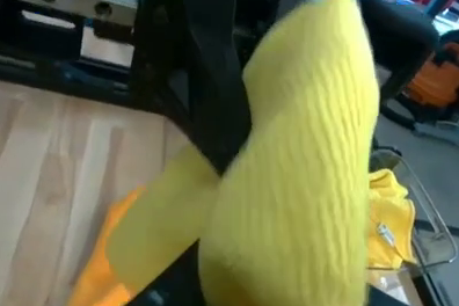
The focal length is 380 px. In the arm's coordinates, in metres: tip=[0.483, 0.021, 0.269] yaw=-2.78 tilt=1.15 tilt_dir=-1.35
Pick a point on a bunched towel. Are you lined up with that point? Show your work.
Bunched towel: pixel (300, 195)
Spot straight below the gripper: (254, 256)
Offset right in the picture ≈ -0.007 m, after correcting for the viewing angle (in raw pixels, the point is right of the landing spot)
Offset up in the picture ≈ -0.013 m, after correcting for the viewing angle (in raw pixels, the point is above the landing spot)
Picture right, in the arm's axes = (cos(yaw), sin(yaw)) = (cos(-2.78), sin(-2.78)) = (-0.935, -0.354)
Picture up, in the arm's axes = (-sin(yaw), cos(yaw)) = (0.354, -0.935)
Move = offset right × picture right + offset up × picture up = -0.007 × (-0.935, -0.354) + (-0.013) × (0.354, -0.935) = (0.002, 0.015) m
New position = tip + move = (0.483, 0.021) + (0.002, 0.015) = (0.485, 0.036) m
Length of the move = √(0.002² + 0.015²) = 0.015 m
Lined up (within 0.02 m)? 0.015 < 0.02, so yes
